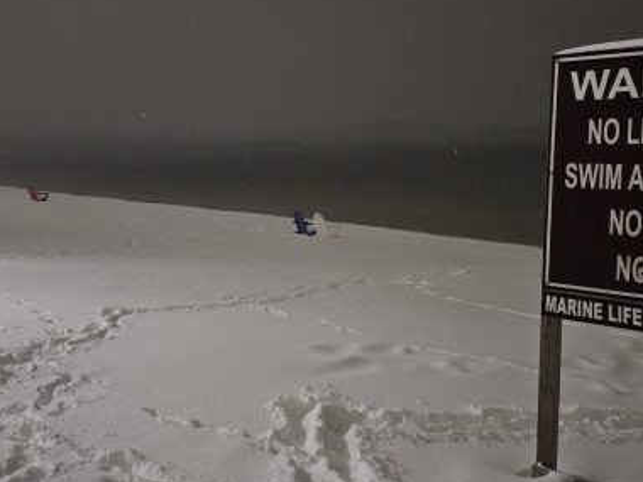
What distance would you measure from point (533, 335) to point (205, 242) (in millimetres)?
9304

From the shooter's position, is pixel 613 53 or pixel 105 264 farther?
pixel 105 264

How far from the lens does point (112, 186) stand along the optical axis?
7424 centimetres

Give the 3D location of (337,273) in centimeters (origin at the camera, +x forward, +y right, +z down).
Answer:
(1194, 26, 54)

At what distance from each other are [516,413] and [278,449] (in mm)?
1863

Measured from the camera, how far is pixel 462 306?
951cm

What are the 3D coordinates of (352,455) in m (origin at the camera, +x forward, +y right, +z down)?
(4.27, 0.18, 1.28)

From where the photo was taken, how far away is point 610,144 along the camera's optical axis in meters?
3.84

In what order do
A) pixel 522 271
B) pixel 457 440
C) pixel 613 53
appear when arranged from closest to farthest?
pixel 613 53 < pixel 457 440 < pixel 522 271

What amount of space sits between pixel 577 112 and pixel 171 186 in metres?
76.6

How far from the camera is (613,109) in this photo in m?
3.81

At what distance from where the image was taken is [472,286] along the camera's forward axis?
11289 millimetres

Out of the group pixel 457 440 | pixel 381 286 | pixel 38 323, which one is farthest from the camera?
pixel 381 286

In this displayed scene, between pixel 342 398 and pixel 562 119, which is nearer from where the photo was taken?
pixel 562 119

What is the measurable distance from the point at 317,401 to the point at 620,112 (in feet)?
9.28

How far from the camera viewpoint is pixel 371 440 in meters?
4.52

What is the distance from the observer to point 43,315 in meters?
7.64

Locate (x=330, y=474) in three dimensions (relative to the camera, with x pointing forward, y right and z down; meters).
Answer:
(3.96, 0.05, 1.29)

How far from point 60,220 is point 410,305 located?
12.9m

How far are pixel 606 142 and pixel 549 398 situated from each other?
4.82 feet

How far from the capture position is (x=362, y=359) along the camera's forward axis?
647 centimetres

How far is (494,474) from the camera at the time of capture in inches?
162

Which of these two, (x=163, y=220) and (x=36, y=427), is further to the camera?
(x=163, y=220)
